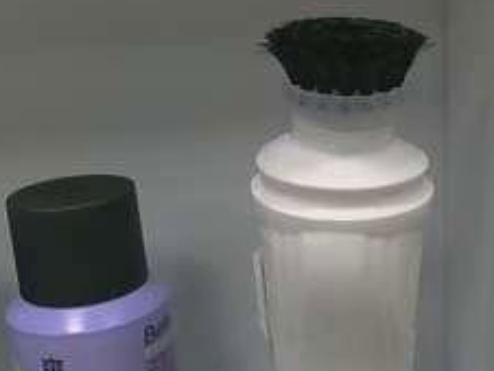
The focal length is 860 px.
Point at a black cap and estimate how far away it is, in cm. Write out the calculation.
Pixel: (77, 238)
Edge pixels: (13, 251), (140, 230)
Size in the image = √((140 − 13)² + (251 − 230)²) = 129 px
Real size ≈ 3.3 cm
Distance = focal length × real size / size in the image = 860 × 3.3 / 129 = 22.0 cm
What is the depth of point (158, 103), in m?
0.277
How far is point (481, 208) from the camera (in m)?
0.250
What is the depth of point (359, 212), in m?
0.160
